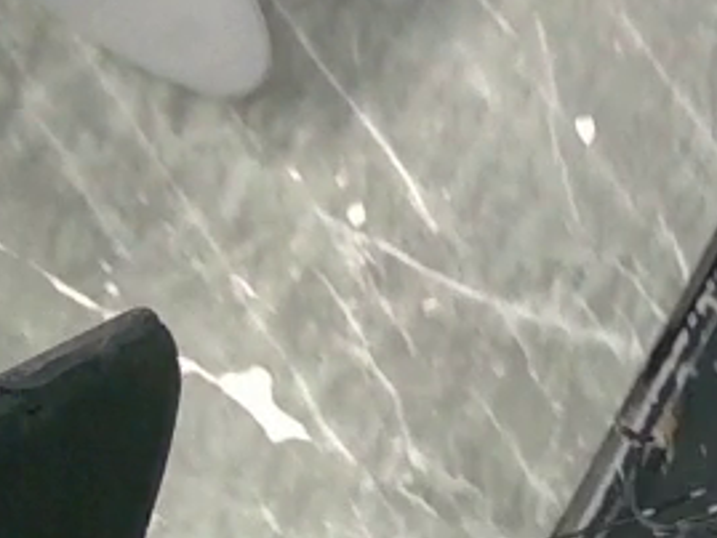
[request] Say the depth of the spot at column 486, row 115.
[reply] Along the camera's viewing axis, the spot at column 486, row 115 is 487 mm out.
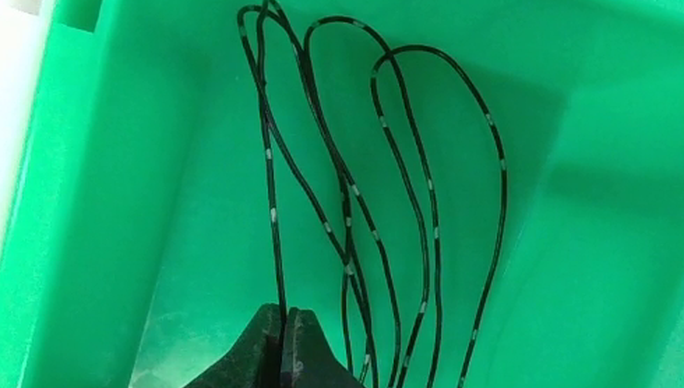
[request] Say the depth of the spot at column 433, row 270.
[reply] Along the camera's viewing axis, the spot at column 433, row 270 is 175 mm out.
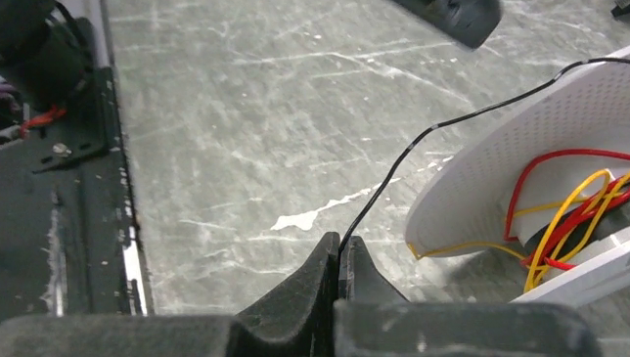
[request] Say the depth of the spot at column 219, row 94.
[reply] Along the camera's viewing axis, the spot at column 219, row 94 is 440 mm out.
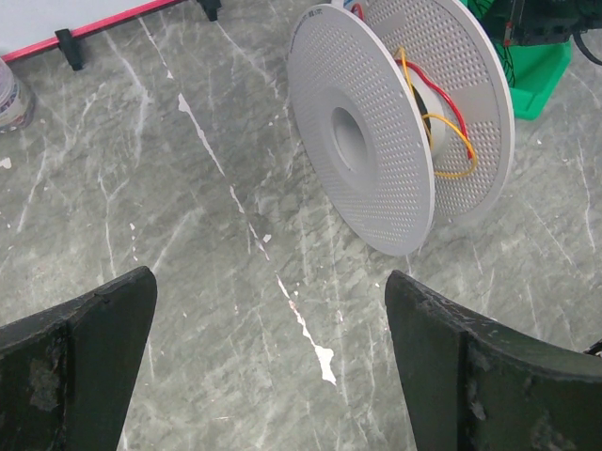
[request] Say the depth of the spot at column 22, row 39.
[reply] Along the camera's viewing axis, the spot at column 22, row 39 is 372 mm out.
